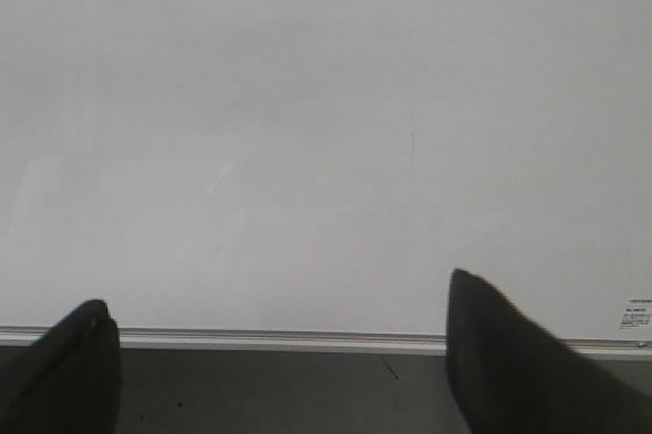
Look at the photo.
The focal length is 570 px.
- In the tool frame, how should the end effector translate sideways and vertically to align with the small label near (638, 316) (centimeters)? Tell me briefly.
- Go 23.7 centimeters to the right and 14.9 centimeters down.
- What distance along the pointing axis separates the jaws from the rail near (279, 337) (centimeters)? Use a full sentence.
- Projected onto the approach axis, the distance from the fingertips to the rail near (279, 337) comes to 23.9 centimeters.
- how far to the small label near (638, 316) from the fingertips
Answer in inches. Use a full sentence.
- Measured at the fingertips, my distance to the small label near (638, 316) is 14.3 inches.
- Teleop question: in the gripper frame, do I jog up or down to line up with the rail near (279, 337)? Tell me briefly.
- Go down.
